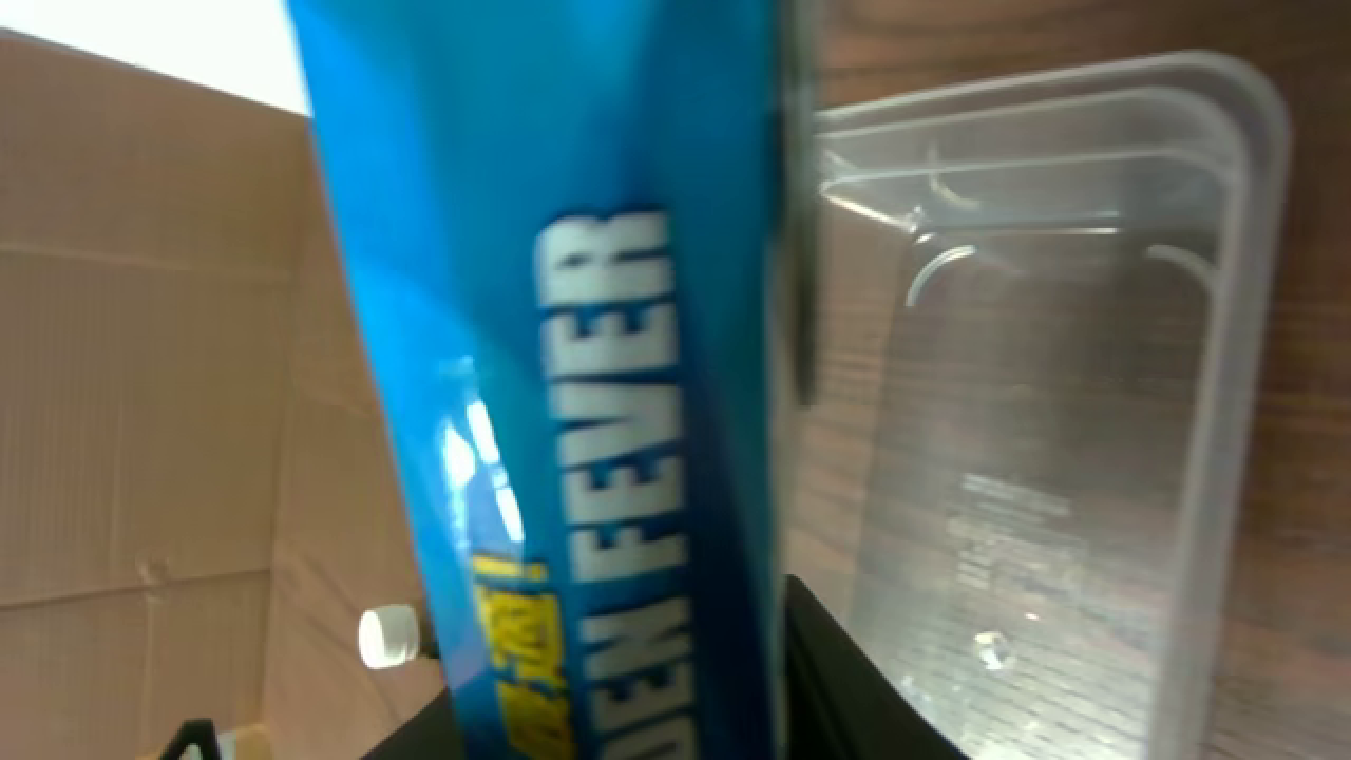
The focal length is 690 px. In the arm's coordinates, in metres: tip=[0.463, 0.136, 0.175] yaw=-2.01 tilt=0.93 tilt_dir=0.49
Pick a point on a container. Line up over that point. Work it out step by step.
Container: at (1058, 197)
Where the gripper would land: (1084, 515)
Offset right in the image: about -0.004 m
Offset up in the image: about 0.105 m
Image right, in the arm's axes = (cos(yaw), sin(yaw)) = (cos(-2.01), sin(-2.01)) = (-0.425, -0.905)
Image up, in the arm's axes = (-sin(yaw), cos(yaw)) = (0.905, -0.425)
Move = offset right * image right + offset up * image up = -0.004 * (-0.425, -0.905) + 0.105 * (0.905, -0.425) = (0.097, -0.041) m
Target = tip + move = (0.463, 0.136) + (0.097, -0.041) = (0.560, 0.095) m
Length of the move = sqrt(0.097^2 + (-0.041)^2) = 0.105 m
Already lined up (within 0.02 m)? 0.105 >= 0.02, so no
